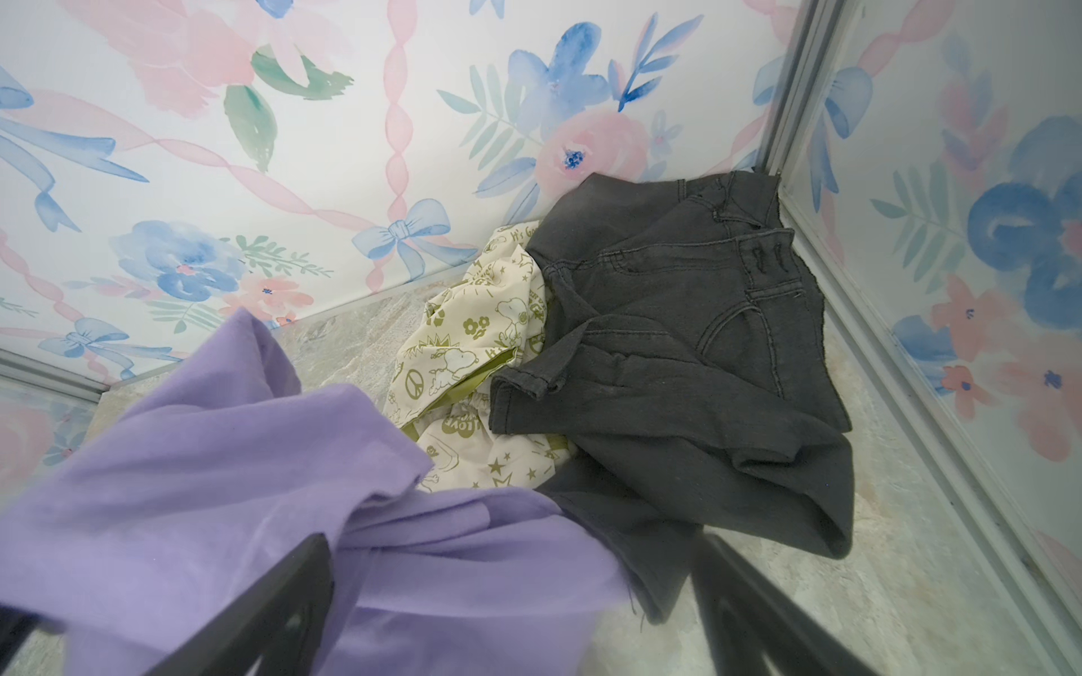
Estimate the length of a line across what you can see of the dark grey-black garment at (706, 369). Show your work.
Actual span ≈ 29.0 cm
Opposite edges: (531, 432), (821, 328)
Apparent span = √((821 − 531)² + (432 − 328)²) = 308 px
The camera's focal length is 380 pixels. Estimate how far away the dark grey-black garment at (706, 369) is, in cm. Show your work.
Depth = focal length × actual span / apparent span = 380 × 29.0 / 308 = 35.8 cm
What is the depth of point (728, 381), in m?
0.332
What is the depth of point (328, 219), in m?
0.505
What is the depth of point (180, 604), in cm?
9.9
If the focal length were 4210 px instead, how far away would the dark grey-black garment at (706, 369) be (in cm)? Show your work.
Depth = focal length × actual span / apparent span = 4210 × 29.0 / 308 = 396.4 cm
